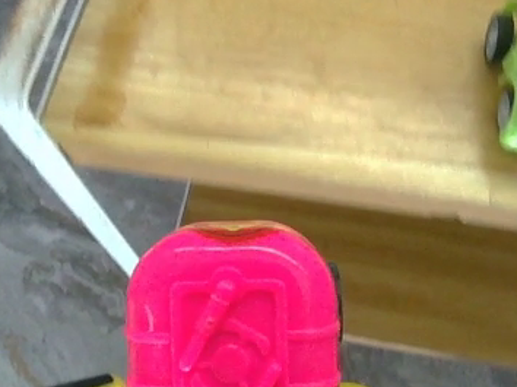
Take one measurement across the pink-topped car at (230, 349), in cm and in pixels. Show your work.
Real size ≈ 2.5 cm
Edge pixels: (128, 353), (339, 346)
Apparent size = √((339 - 128)² + (353 - 346)²) = 211 px
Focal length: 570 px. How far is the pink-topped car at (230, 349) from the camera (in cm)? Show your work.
Depth = focal length × real size / apparent size = 570 × 2.5 / 211 = 6.8 cm
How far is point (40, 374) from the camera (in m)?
0.46
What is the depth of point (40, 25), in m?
0.14
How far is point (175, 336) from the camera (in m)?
0.07
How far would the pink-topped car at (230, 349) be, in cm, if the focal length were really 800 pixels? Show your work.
Depth = focal length × real size / apparent size = 800 × 2.5 / 211 = 9.5 cm
